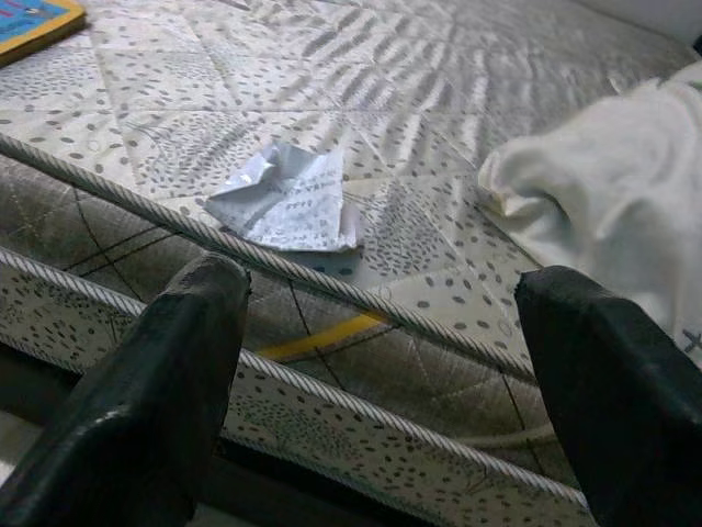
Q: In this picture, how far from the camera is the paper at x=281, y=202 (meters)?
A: The camera is 0.296 m from the paper at x=281, y=202.
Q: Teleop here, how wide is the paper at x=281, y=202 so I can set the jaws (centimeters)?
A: The paper at x=281, y=202: about 7.9 cm.
